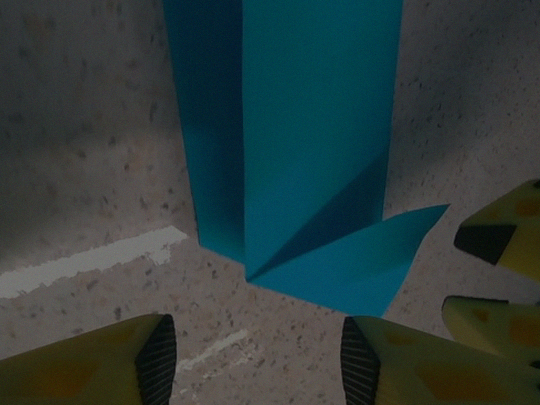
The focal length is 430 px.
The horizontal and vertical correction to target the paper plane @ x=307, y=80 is 15 mm to the right and 39 mm up.
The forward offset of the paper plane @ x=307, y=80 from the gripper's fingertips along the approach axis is 66 mm.
